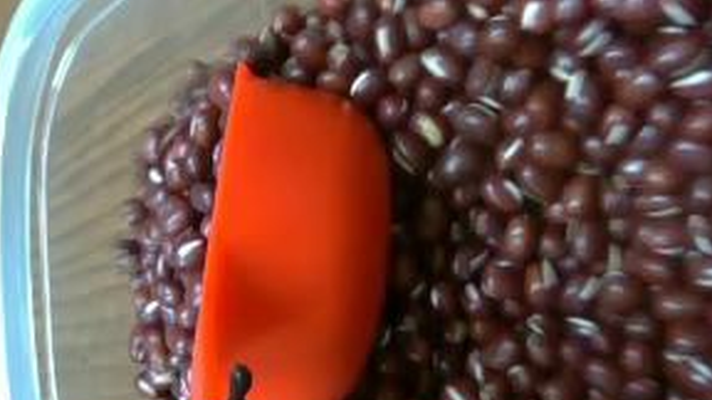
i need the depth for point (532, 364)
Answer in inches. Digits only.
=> 5.1
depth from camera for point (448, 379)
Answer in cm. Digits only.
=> 13.7
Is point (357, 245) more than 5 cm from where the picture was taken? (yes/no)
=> Yes.
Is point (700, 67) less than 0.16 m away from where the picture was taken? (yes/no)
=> Yes.
